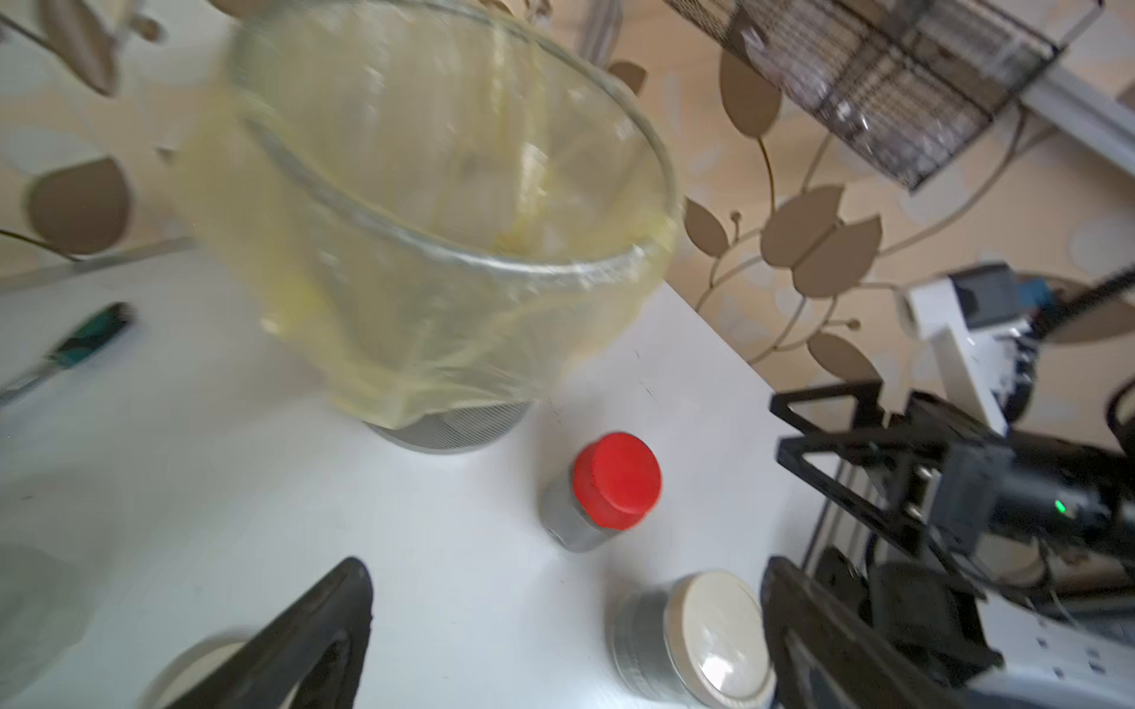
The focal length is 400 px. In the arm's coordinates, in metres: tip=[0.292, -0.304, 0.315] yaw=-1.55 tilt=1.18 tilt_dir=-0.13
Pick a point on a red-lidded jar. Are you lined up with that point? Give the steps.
Red-lidded jar: pixel (600, 498)
Spot straight below the gripper: (432, 661)
Gap right in the image ≈ 0.092 m
Gap up in the image ≈ 0.090 m
Image right, in the arm's axes = (cos(yaw), sin(yaw)) = (cos(-1.55), sin(-1.55)) = (0.021, -1.000)
Image up, in the arm's axes = (-sin(yaw), cos(yaw)) = (1.000, 0.021)
Move = gap right × image right + gap up × image up = 0.092 × (0.021, -1.000) + 0.090 × (1.000, 0.021) = (0.092, -0.090) m
New position = tip + move = (0.292, -0.304) + (0.092, -0.090) = (0.384, -0.394) m
Distance to move = √(0.092² + (-0.090)²) = 0.129 m
Lined up (within 0.02 m)? 0.129 ≥ 0.02, so no
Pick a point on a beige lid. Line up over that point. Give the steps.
Beige lid: pixel (715, 628)
Spot straight below the gripper: (432, 661)
Gap right in the image ≈ 0.176 m
Gap up in the image ≈ 0.014 m
Image right, in the arm's axes = (cos(yaw), sin(yaw)) = (cos(-1.55), sin(-1.55)) = (0.021, -1.000)
Image up, in the arm's axes = (-sin(yaw), cos(yaw)) = (1.000, 0.021)
Move = gap right × image right + gap up × image up = 0.176 × (0.021, -1.000) + 0.014 × (1.000, 0.021) = (0.018, -0.176) m
New position = tip + move = (0.292, -0.304) + (0.018, -0.176) = (0.310, -0.480) m
Distance to move = √(0.018² + (-0.176)²) = 0.177 m
Lined up before moving (within 0.02 m)? 0.177 ≥ 0.02, so no
